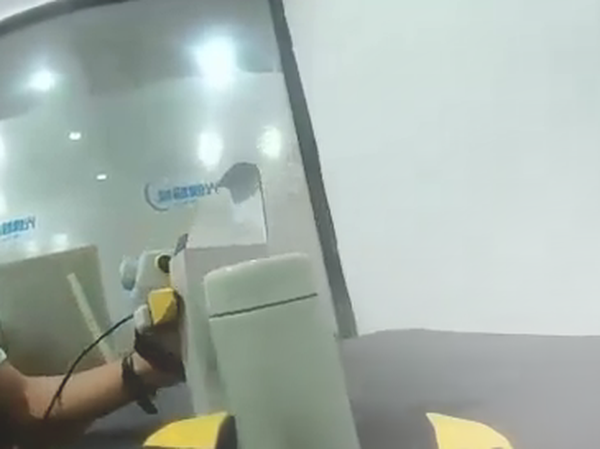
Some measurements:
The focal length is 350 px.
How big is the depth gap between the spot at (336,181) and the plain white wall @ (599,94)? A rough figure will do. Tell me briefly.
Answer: 0.80 meters farther.
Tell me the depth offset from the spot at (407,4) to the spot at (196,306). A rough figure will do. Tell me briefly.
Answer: Around -0.38 meters, I think.
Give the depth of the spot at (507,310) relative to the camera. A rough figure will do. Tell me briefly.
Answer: 0.49 meters.
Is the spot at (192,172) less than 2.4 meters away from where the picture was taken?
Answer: yes
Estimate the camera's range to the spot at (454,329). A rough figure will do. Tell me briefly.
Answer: Somewhere near 0.62 meters.
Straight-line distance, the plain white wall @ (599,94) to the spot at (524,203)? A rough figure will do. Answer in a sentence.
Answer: My estimate is 0.21 meters.
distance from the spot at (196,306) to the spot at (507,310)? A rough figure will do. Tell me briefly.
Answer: approx 0.50 meters
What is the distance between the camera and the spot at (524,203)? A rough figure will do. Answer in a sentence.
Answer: It's about 0.44 meters away.
